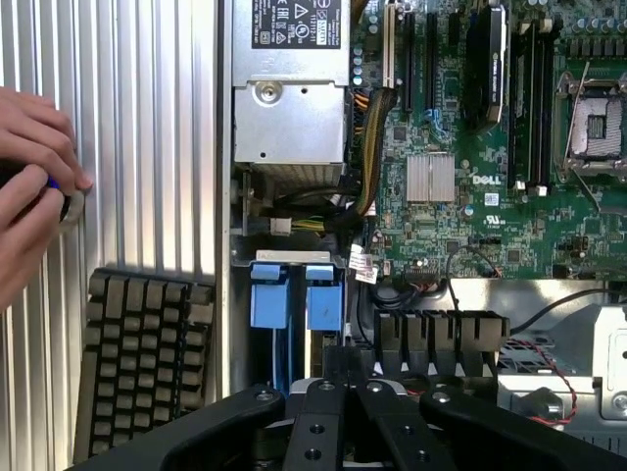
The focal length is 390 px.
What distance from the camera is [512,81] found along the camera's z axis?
34.7cm

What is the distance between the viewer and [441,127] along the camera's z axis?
0.36 metres

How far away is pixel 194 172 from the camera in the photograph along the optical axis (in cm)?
39.4

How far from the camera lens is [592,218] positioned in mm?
362

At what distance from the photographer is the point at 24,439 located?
40.9 centimetres

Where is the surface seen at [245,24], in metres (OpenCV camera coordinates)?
(-0.038, -0.122, 0.216)

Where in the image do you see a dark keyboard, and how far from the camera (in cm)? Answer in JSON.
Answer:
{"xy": [141, 362], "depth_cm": 36.6}

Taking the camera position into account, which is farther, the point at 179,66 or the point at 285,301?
the point at 179,66

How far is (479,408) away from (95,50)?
1.518ft

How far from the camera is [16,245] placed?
0.990ft

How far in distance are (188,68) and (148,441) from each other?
1.270 ft

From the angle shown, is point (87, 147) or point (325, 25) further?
point (87, 147)

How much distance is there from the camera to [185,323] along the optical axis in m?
0.38

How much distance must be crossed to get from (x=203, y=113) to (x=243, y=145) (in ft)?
0.65

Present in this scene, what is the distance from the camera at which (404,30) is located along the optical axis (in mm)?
356

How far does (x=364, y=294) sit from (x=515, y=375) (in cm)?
14.6

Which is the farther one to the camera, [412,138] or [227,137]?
[412,138]

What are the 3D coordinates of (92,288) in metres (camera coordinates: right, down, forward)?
(-0.210, 0.047, 0.365)
